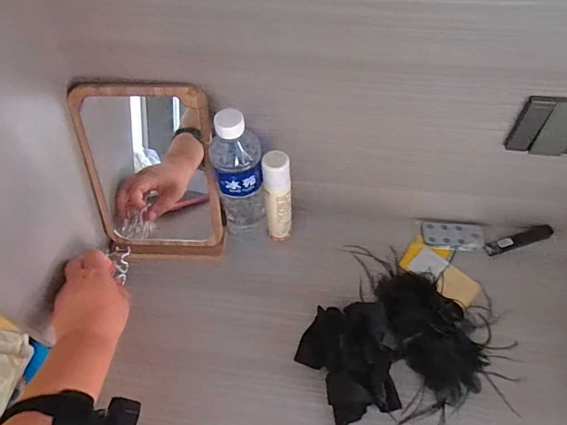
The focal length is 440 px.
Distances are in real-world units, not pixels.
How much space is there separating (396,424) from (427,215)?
28.5cm

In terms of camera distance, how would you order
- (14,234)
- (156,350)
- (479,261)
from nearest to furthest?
(14,234), (156,350), (479,261)

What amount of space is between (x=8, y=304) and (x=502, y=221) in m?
0.623

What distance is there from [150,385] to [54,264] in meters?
0.181

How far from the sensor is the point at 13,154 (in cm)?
39.6

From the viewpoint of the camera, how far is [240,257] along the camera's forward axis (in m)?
0.610

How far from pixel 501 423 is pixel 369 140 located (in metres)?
0.372

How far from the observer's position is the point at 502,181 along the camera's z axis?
0.603 metres

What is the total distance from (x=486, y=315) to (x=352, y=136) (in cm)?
28.6

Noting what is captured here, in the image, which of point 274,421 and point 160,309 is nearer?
point 274,421

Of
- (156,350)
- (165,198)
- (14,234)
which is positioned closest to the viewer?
(14,234)

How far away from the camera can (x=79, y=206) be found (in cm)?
52.1

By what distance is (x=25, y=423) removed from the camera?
352mm

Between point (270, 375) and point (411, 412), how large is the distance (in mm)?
165

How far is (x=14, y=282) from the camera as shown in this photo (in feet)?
1.398

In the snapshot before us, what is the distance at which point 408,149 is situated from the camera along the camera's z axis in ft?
1.946

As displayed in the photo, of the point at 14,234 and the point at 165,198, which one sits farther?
the point at 165,198

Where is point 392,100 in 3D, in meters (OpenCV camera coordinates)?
(0.142, -0.146, 0.560)

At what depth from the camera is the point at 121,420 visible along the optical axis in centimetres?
41.4

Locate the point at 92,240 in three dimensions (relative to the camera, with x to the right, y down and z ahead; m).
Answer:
(-0.253, 0.036, 0.576)

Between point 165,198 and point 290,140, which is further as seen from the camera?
point 165,198

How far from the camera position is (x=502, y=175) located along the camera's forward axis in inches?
23.60

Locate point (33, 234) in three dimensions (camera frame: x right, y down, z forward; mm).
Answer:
(-254, 22, 440)
